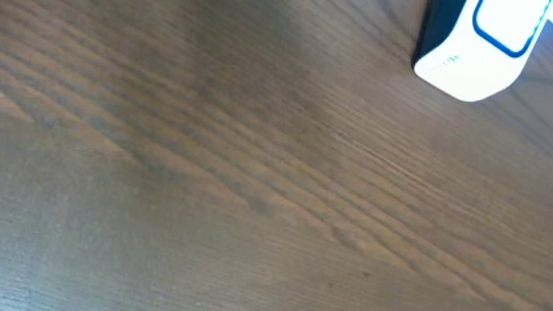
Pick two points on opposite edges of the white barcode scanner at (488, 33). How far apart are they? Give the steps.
Real size: about 9.5 cm
Opposite edges: (430, 14), (531, 48)
Size in the image = sqrt((531 - 430)^2 + (48 - 14)^2) = 107 px
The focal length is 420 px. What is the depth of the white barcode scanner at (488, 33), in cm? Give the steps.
Depth = focal length * real size / size in the image = 420 * 9.5 / 107 = 37.3 cm
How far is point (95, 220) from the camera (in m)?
0.290
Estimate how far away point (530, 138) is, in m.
0.479
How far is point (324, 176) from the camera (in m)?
0.366
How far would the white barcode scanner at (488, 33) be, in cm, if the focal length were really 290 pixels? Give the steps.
Depth = focal length * real size / size in the image = 290 * 9.5 / 107 = 25.7 cm
